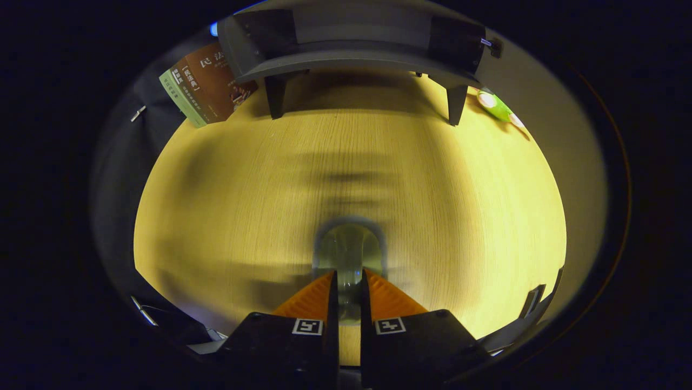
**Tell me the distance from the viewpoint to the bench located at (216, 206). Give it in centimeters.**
14.8

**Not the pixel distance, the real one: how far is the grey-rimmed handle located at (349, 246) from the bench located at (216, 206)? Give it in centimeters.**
14.5

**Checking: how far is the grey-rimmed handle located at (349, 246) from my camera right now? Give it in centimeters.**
13.2

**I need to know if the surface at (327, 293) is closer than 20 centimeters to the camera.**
yes

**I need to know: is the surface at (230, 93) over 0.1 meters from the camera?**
yes

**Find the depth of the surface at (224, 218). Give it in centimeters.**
14.4

